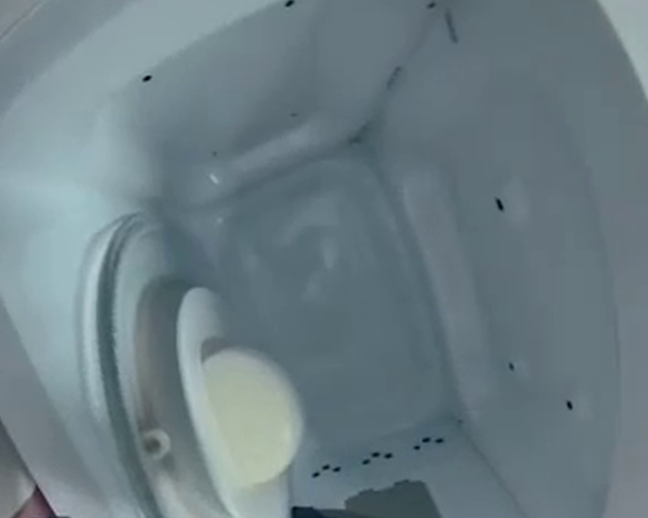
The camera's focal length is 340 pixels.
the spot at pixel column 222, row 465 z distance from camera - 12.8cm
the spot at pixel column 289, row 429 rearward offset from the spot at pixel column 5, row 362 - 10.5cm
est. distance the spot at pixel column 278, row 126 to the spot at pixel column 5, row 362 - 24.5cm
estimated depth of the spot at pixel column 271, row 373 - 17.4cm
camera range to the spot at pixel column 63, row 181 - 11.1cm
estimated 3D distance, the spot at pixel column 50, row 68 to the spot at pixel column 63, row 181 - 6.1cm
